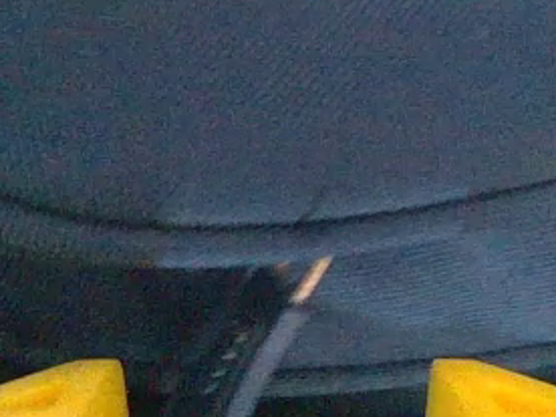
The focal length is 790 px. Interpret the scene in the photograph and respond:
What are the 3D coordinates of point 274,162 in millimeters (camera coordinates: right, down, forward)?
(0, -5, 89)

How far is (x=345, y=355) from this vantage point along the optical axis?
11.1cm

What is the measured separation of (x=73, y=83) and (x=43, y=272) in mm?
27

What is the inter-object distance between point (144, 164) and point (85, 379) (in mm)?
24

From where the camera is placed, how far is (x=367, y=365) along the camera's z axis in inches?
4.42

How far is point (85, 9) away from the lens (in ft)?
0.260

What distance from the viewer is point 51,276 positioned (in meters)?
0.098

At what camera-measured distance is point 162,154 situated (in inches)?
3.39

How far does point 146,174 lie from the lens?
0.087 m

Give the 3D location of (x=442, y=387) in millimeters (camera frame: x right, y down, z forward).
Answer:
(18, 19, 89)

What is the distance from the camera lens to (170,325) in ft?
0.346

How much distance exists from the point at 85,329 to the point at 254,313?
22 millimetres

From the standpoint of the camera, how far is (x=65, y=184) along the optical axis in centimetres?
8.6

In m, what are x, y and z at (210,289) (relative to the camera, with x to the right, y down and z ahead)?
(-0.009, 0.010, 0.105)

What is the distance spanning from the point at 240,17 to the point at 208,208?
0.022 m

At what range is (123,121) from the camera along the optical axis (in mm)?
84
